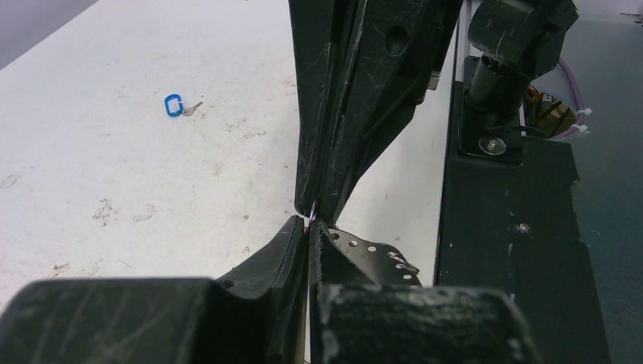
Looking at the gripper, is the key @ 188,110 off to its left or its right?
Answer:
left
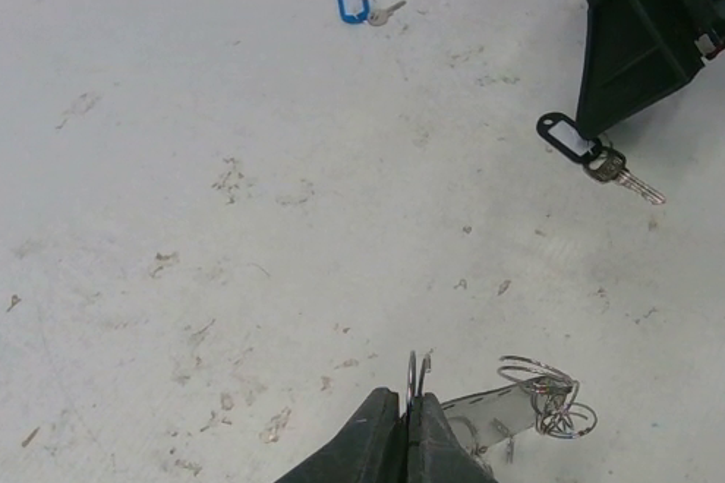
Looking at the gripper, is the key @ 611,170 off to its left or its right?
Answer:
right
